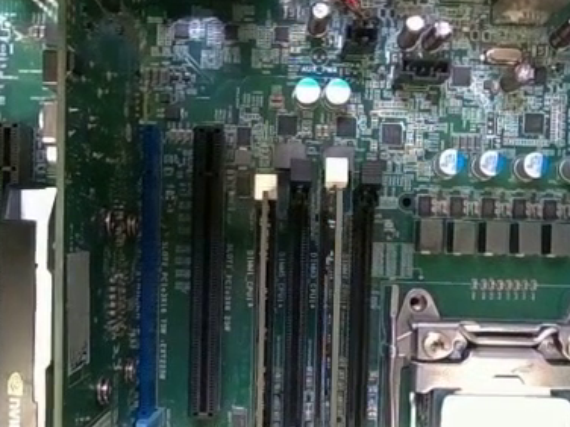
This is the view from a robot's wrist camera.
### depth from camera for pixel [246, 314]
0.189 m, roughly.

### What's the length of the vector from pixel [291, 294] to pixel [146, 321]?
About 0.046 m.

### Which is the closer of the two, pixel [40, 417] or pixel [323, 280]?
Pixel [40, 417] sits closer.

